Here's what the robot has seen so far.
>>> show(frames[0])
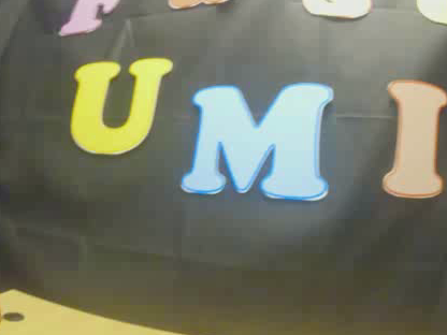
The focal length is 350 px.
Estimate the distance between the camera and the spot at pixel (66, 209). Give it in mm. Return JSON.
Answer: {"answer_mm": 854}
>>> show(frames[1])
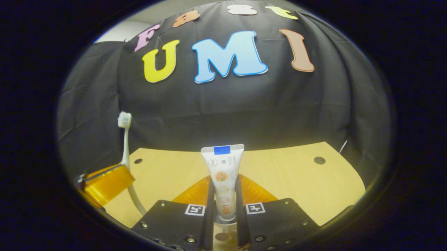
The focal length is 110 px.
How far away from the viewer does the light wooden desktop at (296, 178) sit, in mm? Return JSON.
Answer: {"answer_mm": 261}
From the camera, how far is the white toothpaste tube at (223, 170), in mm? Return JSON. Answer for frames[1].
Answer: {"answer_mm": 120}
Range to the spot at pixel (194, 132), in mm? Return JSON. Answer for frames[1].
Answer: {"answer_mm": 572}
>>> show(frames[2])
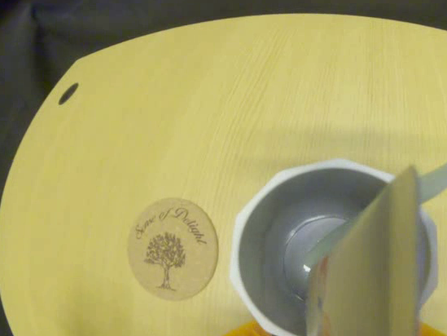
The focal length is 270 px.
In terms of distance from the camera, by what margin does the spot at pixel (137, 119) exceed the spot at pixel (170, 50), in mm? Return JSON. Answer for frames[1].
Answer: {"answer_mm": 167}
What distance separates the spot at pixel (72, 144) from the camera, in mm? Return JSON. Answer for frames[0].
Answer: {"answer_mm": 891}
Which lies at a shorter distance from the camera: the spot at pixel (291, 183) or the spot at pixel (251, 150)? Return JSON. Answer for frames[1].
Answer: {"answer": "spot at pixel (291, 183)"}
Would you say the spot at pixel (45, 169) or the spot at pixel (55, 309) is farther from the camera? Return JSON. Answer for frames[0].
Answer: {"answer": "spot at pixel (45, 169)"}
